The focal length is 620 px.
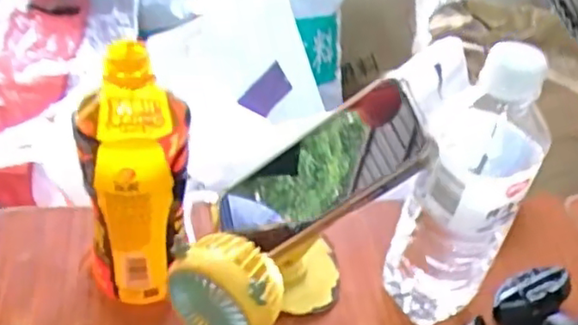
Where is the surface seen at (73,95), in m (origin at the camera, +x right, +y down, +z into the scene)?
(-0.319, -0.099, 0.919)

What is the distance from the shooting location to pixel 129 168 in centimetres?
36.2

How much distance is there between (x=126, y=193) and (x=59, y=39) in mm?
727

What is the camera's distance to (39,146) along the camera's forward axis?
827mm

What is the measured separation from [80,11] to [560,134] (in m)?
0.80

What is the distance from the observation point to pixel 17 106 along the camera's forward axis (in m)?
0.89

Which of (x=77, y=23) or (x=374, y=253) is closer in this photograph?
(x=374, y=253)

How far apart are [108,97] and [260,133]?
472mm

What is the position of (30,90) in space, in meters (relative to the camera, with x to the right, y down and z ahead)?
(-0.380, -0.106, 0.911)

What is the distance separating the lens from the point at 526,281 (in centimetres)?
47.1

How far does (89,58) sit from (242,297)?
716 mm

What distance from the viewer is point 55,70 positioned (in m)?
0.94

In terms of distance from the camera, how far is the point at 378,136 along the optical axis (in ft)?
1.39

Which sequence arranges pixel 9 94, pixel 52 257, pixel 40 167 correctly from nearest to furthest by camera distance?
pixel 52 257 → pixel 40 167 → pixel 9 94

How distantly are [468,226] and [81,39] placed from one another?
31.53 inches

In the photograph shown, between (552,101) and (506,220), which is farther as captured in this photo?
(552,101)

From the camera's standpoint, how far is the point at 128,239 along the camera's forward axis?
40.5cm

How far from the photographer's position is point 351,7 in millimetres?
1197

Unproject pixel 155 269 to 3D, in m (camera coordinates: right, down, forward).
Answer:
(-0.093, 0.074, 0.431)

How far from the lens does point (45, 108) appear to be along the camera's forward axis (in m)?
0.88

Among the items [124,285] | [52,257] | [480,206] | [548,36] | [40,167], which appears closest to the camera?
[480,206]

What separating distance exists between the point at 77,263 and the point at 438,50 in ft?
1.39

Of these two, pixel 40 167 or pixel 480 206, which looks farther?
pixel 40 167
